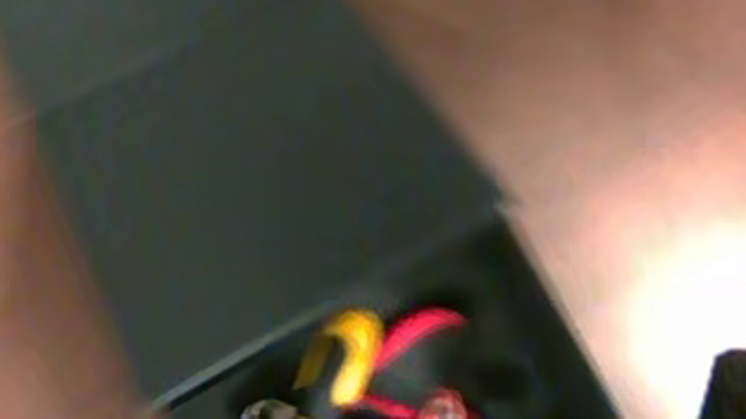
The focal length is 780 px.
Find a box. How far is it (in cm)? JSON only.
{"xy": [275, 191], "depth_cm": 39.1}
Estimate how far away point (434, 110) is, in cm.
41.0
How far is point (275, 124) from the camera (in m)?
0.413
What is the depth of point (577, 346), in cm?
38.3
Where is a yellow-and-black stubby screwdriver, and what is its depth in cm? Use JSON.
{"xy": [337, 360], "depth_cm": 40.2}
